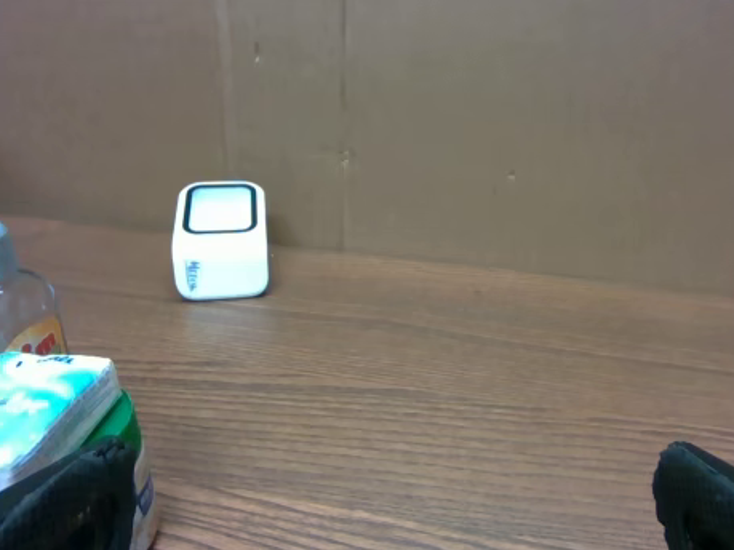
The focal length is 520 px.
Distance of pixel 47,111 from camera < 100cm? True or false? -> True.
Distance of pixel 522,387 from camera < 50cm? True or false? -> True.
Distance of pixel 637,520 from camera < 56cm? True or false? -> True.
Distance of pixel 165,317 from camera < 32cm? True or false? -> False.
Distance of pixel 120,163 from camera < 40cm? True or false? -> False.
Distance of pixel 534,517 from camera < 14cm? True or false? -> False.
